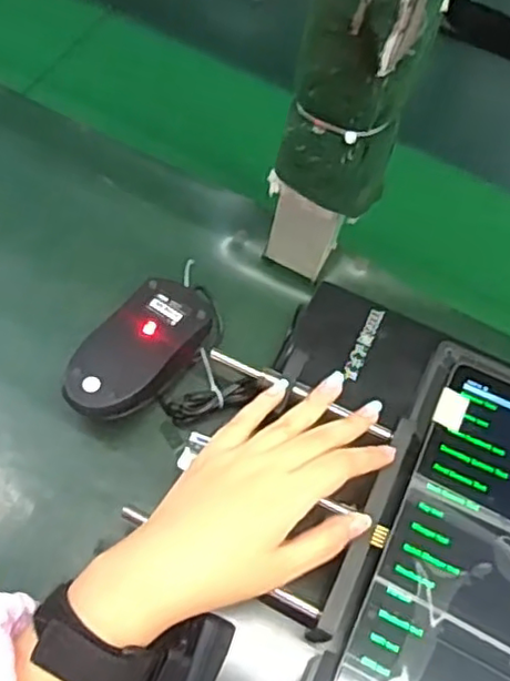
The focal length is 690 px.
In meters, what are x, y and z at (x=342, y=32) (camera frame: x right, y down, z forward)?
(0.039, -0.143, 0.332)

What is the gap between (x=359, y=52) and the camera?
0.34 m

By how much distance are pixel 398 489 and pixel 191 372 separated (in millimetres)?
154

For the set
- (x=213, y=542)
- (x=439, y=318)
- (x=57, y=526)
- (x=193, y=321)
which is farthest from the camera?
(x=439, y=318)

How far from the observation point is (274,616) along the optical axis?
0.40m

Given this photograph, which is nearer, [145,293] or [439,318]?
[145,293]

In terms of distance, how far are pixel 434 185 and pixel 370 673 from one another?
375 millimetres

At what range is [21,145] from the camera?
0.54 meters

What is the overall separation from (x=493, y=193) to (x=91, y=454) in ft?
1.26

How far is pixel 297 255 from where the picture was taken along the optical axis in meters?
0.49

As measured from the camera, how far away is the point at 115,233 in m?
0.52

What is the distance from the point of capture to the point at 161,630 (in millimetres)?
326

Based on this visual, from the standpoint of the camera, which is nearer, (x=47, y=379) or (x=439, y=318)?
(x=47, y=379)

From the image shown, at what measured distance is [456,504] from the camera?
41.4 centimetres

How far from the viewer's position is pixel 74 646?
12.08 inches

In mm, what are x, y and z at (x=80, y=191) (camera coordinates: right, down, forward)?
(-137, -115, 534)

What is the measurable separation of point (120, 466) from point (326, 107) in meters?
0.25

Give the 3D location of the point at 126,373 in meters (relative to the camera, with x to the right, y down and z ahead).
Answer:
(-0.081, 0.021, 0.427)

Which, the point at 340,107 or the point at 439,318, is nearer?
the point at 340,107

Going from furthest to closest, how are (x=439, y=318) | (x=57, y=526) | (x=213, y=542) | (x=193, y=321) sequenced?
(x=439, y=318)
(x=193, y=321)
(x=57, y=526)
(x=213, y=542)

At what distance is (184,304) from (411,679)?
0.26m

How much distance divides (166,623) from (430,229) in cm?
36.9

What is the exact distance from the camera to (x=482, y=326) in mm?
512
